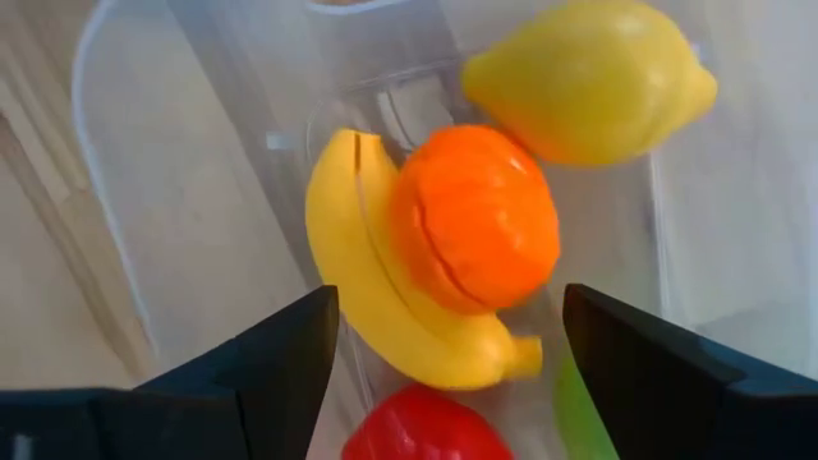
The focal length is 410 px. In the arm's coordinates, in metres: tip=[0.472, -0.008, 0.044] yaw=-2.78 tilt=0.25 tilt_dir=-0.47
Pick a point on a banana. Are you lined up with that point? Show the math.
Banana: at (455, 350)
Going straight down, the gripper lands at: (456, 298)
Error right in the image ≈ -0.001 m
Error up in the image ≈ -0.020 m
Image right, in the arm's axes = (cos(yaw), sin(yaw)) = (cos(-2.78), sin(-2.78)) = (-0.935, -0.354)
Image up, in the arm's axes = (-sin(yaw), cos(yaw)) = (0.354, -0.935)
Move = error right * image right + error up * image up = -0.001 * (-0.935, -0.354) + (-0.020) * (0.354, -0.935) = (-0.006, 0.019) m
New position = tip + move = (0.472, -0.008) + (-0.006, 0.019) = (0.466, 0.011) m
Length of the move = sqrt((-0.006)^2 + 0.019^2) = 0.01992 m
Lined up (within 0.02 m)? 0.01992 < 0.02, so yes
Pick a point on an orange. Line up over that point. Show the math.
Orange: at (473, 212)
Going straight down, the gripper lands at: (456, 298)
Error right in the image ≈ 0.003 m
Error up in the image ≈ 0.023 m
Image right, in the arm's axes = (cos(yaw), sin(yaw)) = (cos(-2.78), sin(-2.78)) = (-0.935, -0.354)
Image up, in the arm's axes = (-sin(yaw), cos(yaw)) = (0.354, -0.935)
Move = error right * image right + error up * image up = 0.003 * (-0.935, -0.354) + 0.023 * (0.354, -0.935) = (0.005, -0.023) m
New position = tip + move = (0.472, -0.008) + (0.005, -0.023) = (0.477, -0.031) m
Length of the move = sqrt(0.005^2 + (-0.023)^2) = 0.024 m
Lined up to begin with (within 0.02 m)? 0.024 >= 0.02, so no
